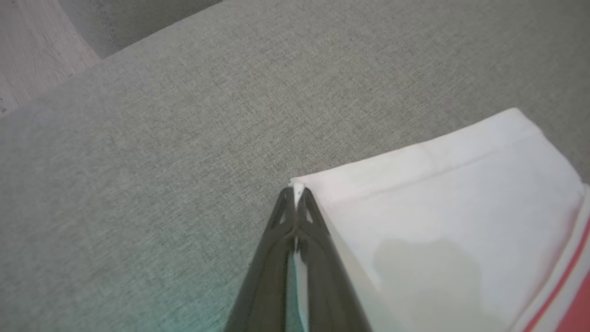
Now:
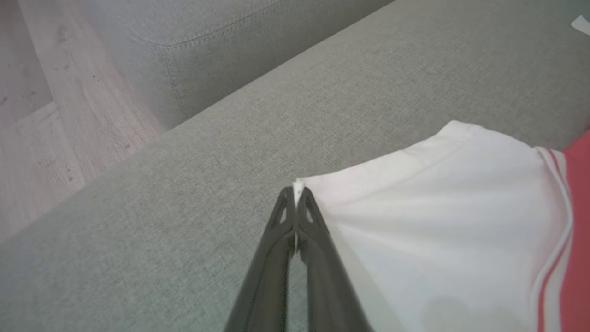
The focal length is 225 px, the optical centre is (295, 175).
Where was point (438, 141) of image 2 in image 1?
[424, 151]
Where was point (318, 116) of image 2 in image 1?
[268, 87]
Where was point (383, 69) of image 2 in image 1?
[375, 26]
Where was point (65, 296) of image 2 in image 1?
out of view
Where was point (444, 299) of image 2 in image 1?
out of view
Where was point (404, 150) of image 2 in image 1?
[375, 158]
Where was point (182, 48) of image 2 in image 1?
out of view
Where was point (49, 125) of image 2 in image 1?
out of view
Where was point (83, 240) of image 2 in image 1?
out of view
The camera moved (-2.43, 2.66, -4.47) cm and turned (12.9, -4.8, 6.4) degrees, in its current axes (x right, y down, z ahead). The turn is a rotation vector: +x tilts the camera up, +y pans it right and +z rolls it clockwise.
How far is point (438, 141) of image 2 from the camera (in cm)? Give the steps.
In image 1: (424, 151)
Lens distortion: small
Without the rotation = (424, 151) rotated by (-12.9, 4.8, -6.4) degrees = (449, 186)
Shift in y = 186 − 141 = 45 px
Pixels from centre = 186 − 175 = 11 px
Depth = (focal length × move down − pixels from centre × move ahead) ÷ shift = (225 × 2.66 − 11 × (-4.47)) ÷ 45 = (598.5 − (-49.17)) ÷ 45 = 647.67 ÷ 45 = 14.4 cm
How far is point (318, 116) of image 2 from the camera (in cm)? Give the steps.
In image 1: (268, 87)
Lens distortion: small
Without the rotation = (268, 87) rotated by (-12.9, 4.8, -6.4) degrees = (282, 144)
Shift in x = 282 − 318 = -36 px
Pixels from centre = 282 − 295 = -13 px
Depth = (focal length × move right − pixels from centre × move ahead) ÷ shift = (225 × (-2.43) − (-13) × (-4.47)) ÷ (-36) = (-546.75 − 58.11) ÷ (-36) = -604.86 ÷ (-36) = 16.8 cm
